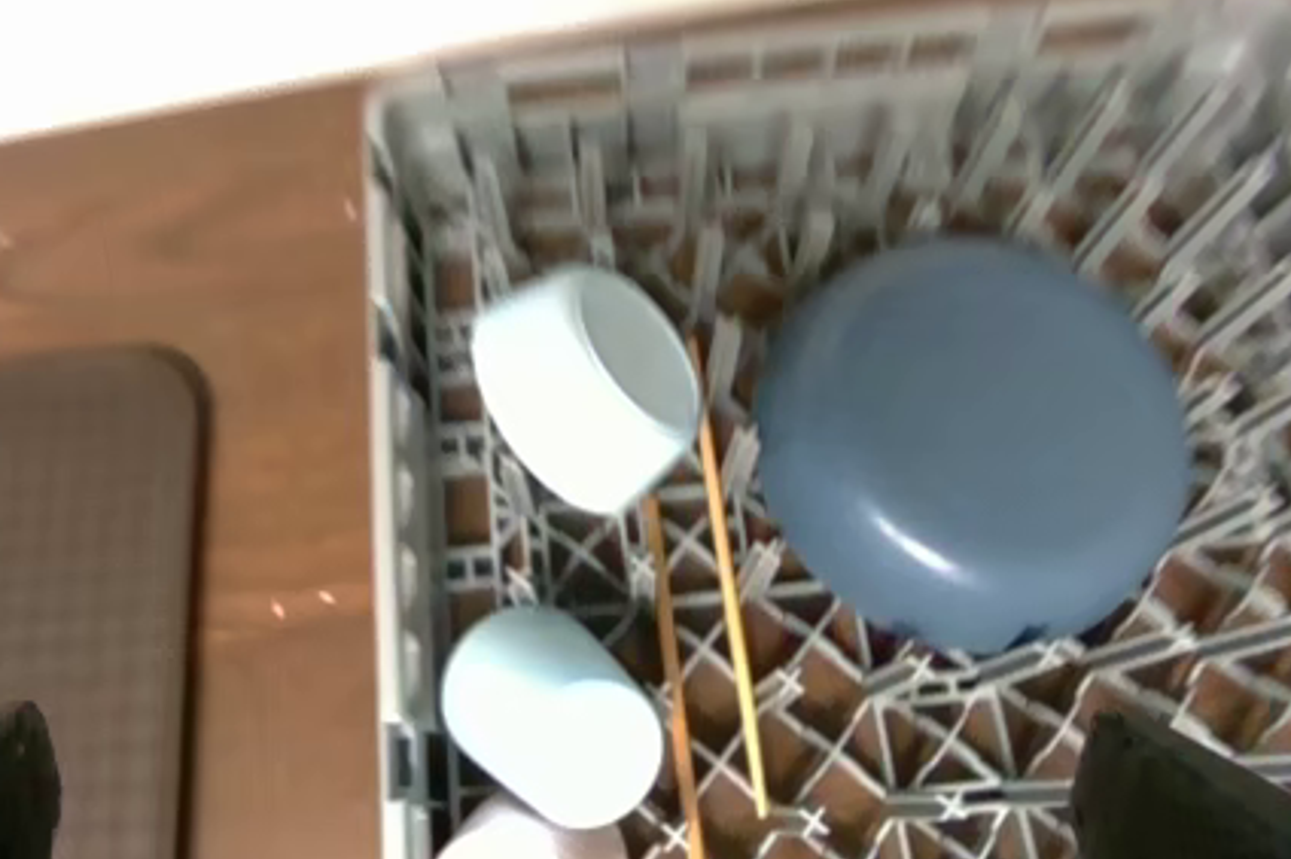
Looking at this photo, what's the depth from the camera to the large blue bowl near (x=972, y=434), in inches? 16.5 in
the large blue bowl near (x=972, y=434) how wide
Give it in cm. 18.1 cm
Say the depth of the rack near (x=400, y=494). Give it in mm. 436 mm
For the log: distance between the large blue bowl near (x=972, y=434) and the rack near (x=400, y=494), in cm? 24.8 cm
